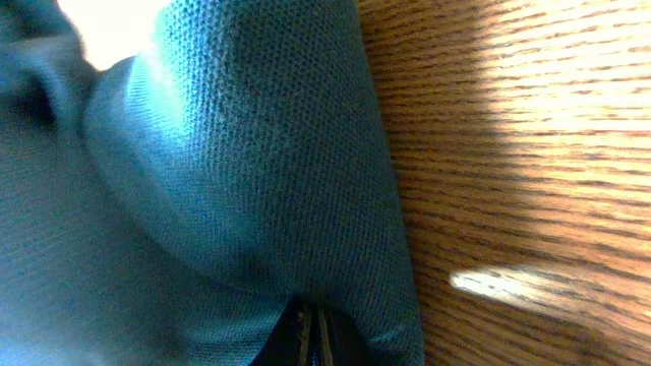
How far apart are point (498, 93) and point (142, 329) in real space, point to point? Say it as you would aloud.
Eleven centimetres.
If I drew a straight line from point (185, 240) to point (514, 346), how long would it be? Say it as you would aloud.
Eight centimetres.
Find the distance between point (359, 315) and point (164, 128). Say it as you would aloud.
Six centimetres.
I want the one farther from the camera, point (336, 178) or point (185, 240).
Point (185, 240).
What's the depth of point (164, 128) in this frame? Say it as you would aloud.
Eight centimetres.
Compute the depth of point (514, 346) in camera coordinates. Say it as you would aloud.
Seven centimetres.
